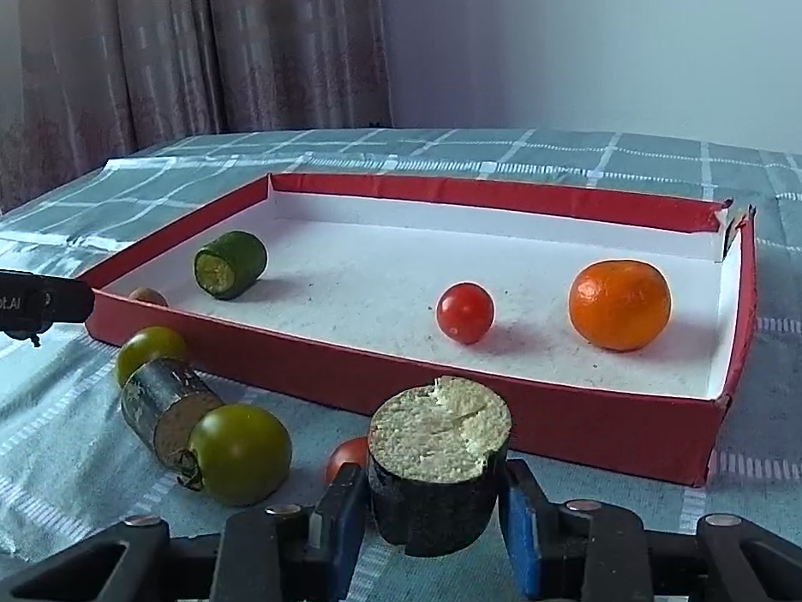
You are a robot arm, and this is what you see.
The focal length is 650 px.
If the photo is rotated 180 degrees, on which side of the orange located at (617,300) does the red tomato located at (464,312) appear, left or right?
right
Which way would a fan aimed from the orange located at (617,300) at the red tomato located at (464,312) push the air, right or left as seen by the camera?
left
